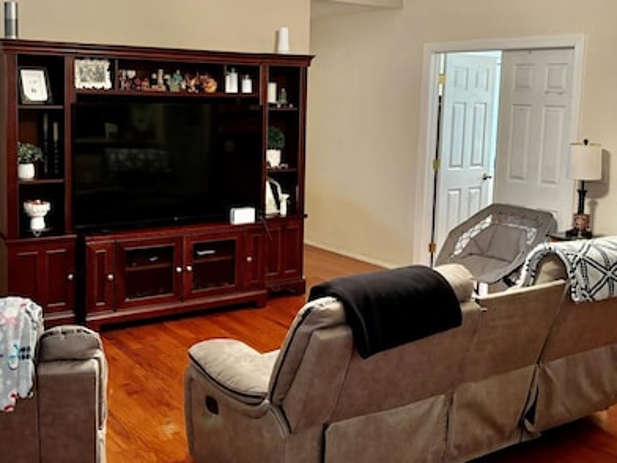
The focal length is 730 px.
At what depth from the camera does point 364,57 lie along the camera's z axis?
6.92 metres

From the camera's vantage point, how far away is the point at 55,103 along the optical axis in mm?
4661

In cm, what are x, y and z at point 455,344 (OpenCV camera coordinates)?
(56, 42, 280)

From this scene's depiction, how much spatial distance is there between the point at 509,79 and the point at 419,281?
362cm

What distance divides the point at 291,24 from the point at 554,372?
144 inches

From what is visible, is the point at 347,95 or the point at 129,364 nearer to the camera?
the point at 129,364

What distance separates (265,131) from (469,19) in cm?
198

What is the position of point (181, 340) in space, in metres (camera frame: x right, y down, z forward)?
(-0.83, 0.71, 4.78)

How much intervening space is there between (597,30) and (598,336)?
2.57 meters

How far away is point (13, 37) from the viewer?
4.40 metres

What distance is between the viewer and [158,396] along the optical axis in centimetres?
389

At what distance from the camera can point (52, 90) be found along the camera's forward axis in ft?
15.4

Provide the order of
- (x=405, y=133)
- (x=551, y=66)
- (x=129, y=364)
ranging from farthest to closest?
(x=405, y=133), (x=551, y=66), (x=129, y=364)

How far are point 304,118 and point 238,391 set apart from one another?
3.39 m

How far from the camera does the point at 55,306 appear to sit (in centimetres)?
476

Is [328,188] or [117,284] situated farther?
[328,188]

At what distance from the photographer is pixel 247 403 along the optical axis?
2.65m

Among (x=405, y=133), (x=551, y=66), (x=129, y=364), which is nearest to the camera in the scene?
(x=129, y=364)

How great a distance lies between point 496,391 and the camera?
10.2 feet

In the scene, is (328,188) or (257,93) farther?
(328,188)

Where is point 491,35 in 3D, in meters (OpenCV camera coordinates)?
(1.46, -1.56, 5.77)

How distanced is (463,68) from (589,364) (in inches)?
139

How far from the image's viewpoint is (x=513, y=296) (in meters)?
2.92
